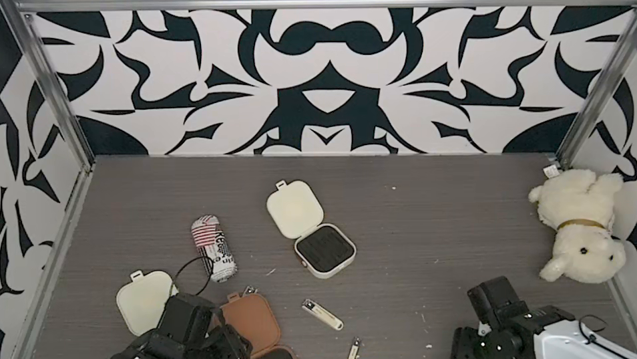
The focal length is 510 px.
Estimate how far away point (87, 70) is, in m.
1.08
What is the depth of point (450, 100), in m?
1.16
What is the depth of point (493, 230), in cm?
108.6
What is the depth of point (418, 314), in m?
0.97
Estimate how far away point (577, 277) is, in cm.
99.5
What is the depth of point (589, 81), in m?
1.11
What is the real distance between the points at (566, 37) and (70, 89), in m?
1.06
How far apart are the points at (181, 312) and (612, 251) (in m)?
0.82
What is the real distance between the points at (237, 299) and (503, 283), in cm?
46.4
